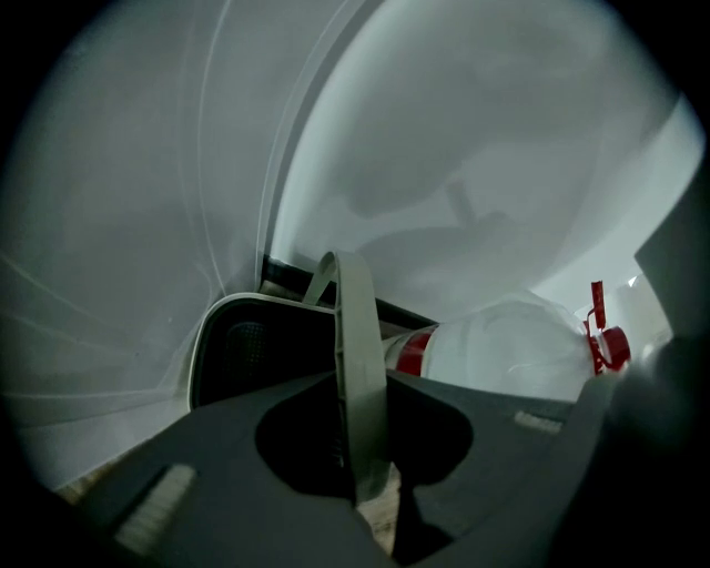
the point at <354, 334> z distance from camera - 0.089m
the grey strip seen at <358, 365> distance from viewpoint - 0.082m
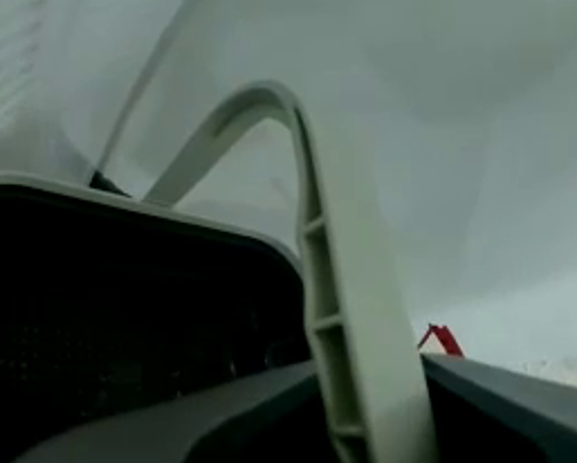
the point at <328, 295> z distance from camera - 0.095m
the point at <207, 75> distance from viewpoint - 0.309m
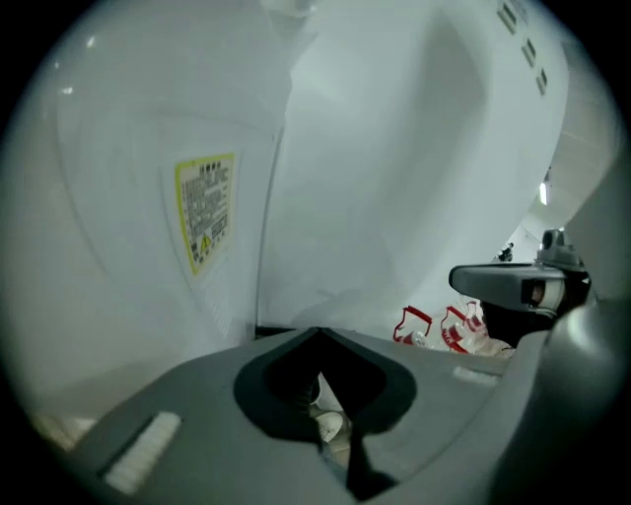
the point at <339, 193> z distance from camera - 0.259m
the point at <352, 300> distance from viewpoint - 0.492m
